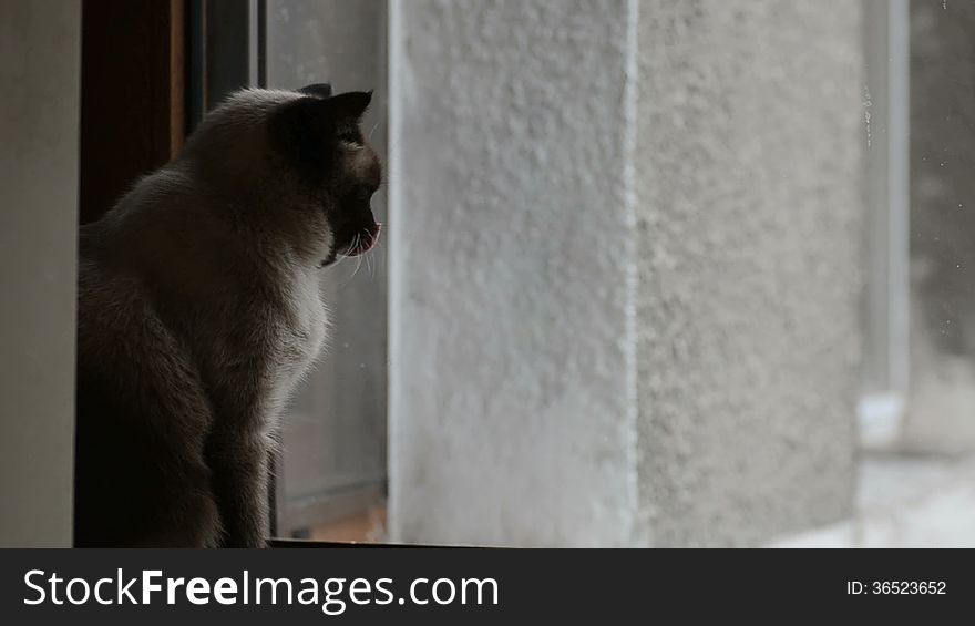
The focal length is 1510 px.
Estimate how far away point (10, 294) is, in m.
0.923
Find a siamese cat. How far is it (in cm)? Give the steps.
Position in the image: (211, 315)
Edge pixels: (121, 544), (310, 85)
Size in the image = sqrt((310 - 121)**2 + (544 - 85)**2) = 496 px
Actual size ~ 37.0 cm
Distance = focal length * actual size / size in the image = 1510 * 37.0 / 496 = 112.6 cm
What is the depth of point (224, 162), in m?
1.161
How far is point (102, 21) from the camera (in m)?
1.333
